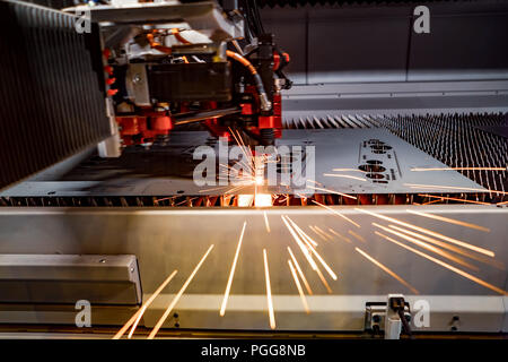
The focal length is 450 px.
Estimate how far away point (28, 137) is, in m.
0.913
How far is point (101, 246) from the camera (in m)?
1.316
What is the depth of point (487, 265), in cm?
127.2
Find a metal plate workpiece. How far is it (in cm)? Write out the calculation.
Pixel: (375, 162)
Endpoints: (280, 141), (483, 189)
Apparent size = sqrt((483 - 280)**2 + (189 - 141)**2) = 209 px
Real size ~ 75.0 cm
Depth = focal length * real size / apparent size = 450 * 75.0 / 209 = 161.5 cm
